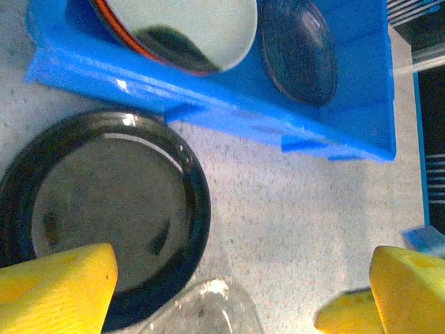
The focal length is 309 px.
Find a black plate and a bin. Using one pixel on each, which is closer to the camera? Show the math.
Black plate: at (96, 212), depth ≈ 21.4 cm
Bin: at (222, 106), depth ≈ 18.5 cm
Compare the depths: 18.5 < 21.4
Closer to the camera: bin
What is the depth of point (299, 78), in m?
0.389
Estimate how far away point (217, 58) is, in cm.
26.8
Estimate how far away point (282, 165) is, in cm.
36.6
